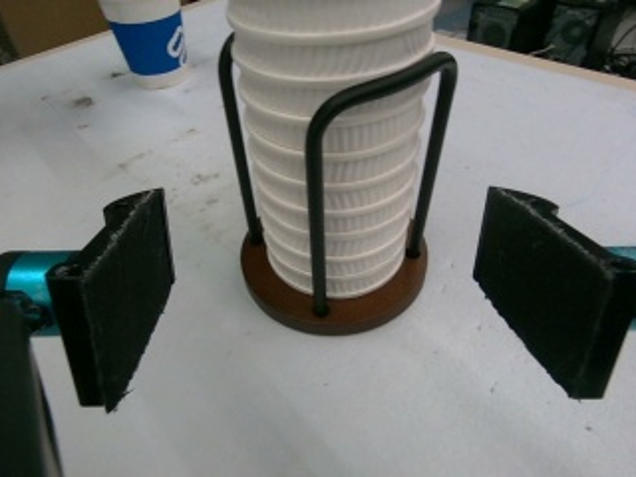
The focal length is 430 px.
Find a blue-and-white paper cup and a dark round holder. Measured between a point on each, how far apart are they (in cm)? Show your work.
Blue-and-white paper cup: pixel (146, 20), depth ≈ 40.0 cm
Dark round holder: pixel (317, 315), depth ≈ 21.6 cm
Gap in the image plane ≈ 28.2 cm
Depth gap = 40.0 − 21.6 = 18.4 cm
Total distance = √(gap in the image plane² + depth gap²) = √(28.2² + 18.4²) = 33.7 cm
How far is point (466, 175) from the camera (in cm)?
30.6
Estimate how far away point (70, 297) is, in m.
0.07
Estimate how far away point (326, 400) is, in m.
0.20
